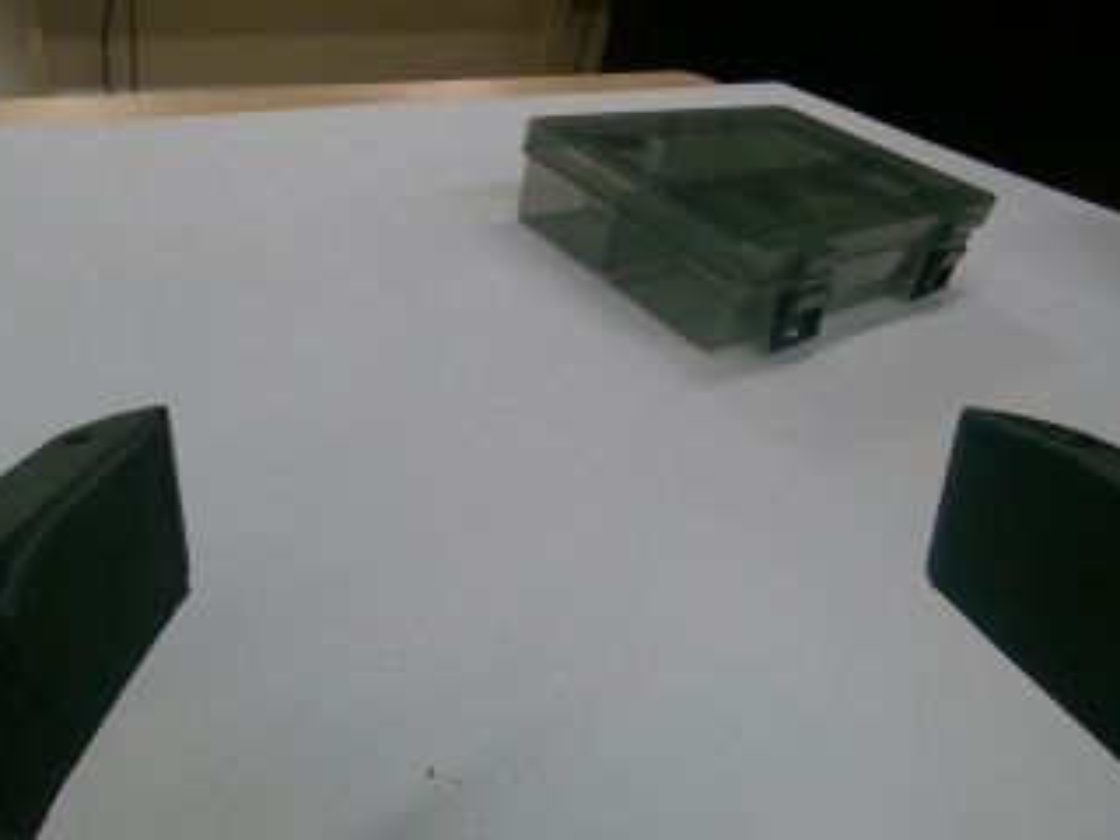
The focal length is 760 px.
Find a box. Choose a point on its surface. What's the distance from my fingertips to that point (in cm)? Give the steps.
Where the fingertips would meet: at (545, 463), depth ≈ 11.2 cm
Box: at (757, 222), depth ≈ 28.8 cm
Ahead = object depth - fingertip depth = 28.8 - 11.2 = 17.6 cm
Right of the fingertips ≈ 9.8 cm
Down from the fingertips ≈ -8.1 cm
Straight-line distance = sqrt(ahead^2 + right^2 + down^2) = sqrt(17.6^2 + 9.8^2 + (-8.1)^2) = 21.7 cm
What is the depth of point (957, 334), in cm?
34.1
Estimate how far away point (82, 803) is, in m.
0.135
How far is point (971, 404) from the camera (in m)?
0.295
